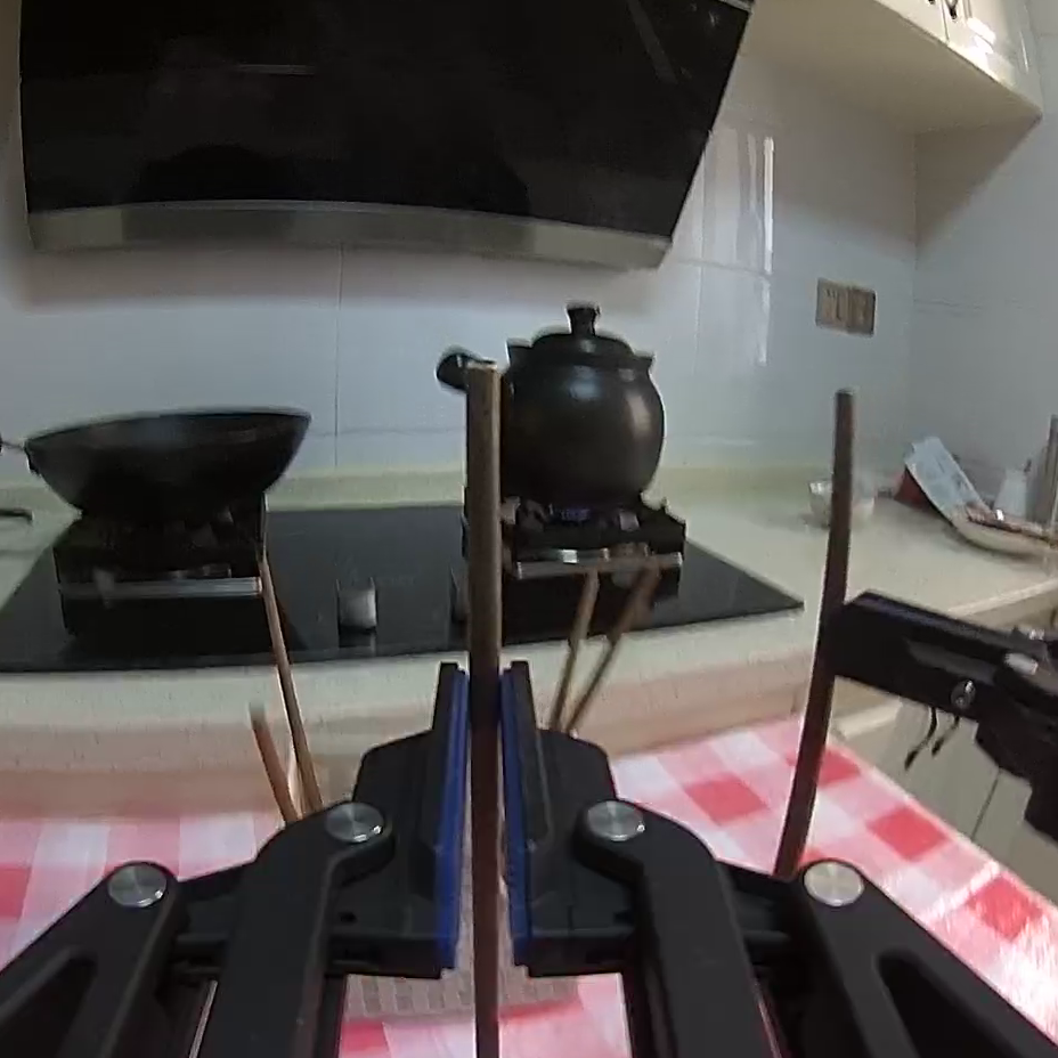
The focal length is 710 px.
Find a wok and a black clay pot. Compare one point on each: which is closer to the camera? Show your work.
Wok: at (148, 470), depth: about 57.1 cm
Black clay pot: at (579, 403), depth: about 73.6 cm
Comparison: 57.1 < 73.6
Closer: wok
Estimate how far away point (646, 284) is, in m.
1.112
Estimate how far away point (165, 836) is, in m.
0.440
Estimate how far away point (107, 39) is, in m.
0.577
